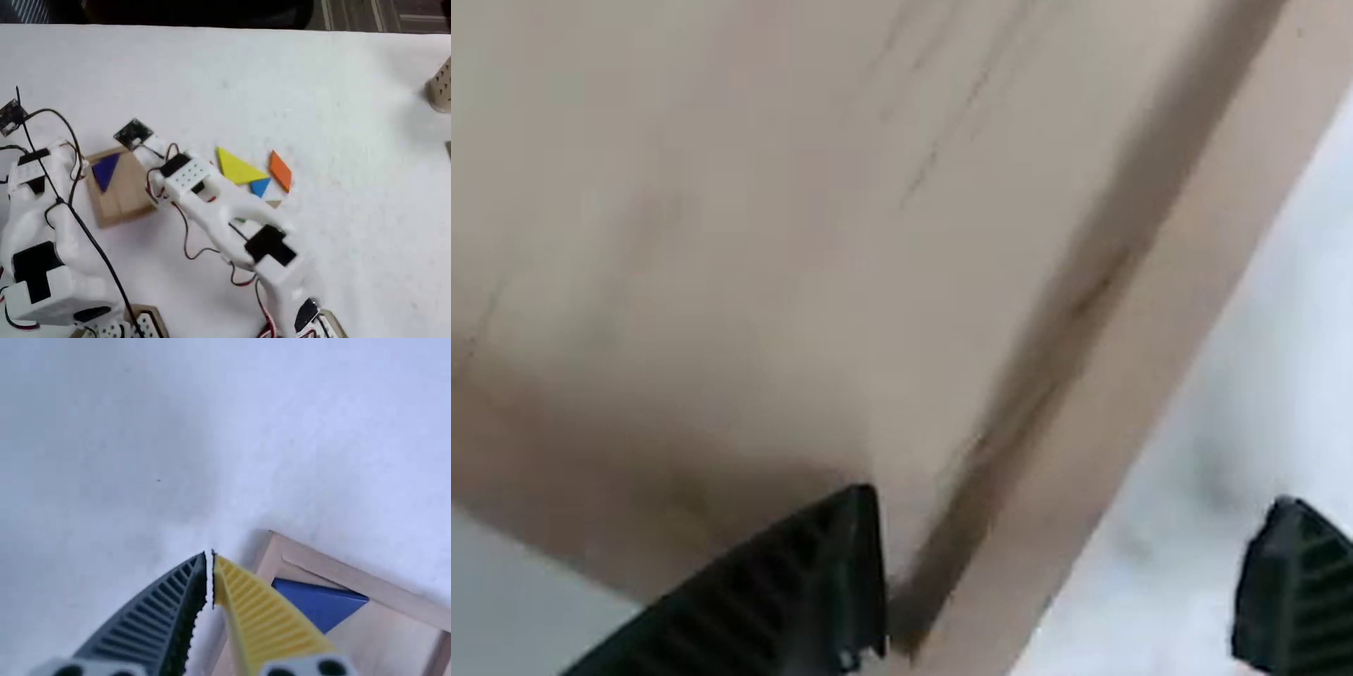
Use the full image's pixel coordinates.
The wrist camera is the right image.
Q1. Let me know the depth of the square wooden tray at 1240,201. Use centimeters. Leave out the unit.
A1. 11

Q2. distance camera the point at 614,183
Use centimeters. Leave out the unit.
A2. 12

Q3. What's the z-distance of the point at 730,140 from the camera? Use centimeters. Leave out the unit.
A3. 12

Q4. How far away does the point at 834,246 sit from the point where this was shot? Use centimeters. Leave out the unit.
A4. 12

